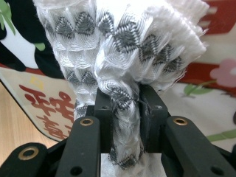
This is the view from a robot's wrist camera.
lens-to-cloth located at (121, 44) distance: 69 millimetres
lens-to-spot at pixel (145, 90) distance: 86 millimetres
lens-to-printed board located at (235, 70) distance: 83 millimetres
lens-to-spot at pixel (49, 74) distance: 146 millimetres
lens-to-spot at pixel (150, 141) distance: 78 millimetres
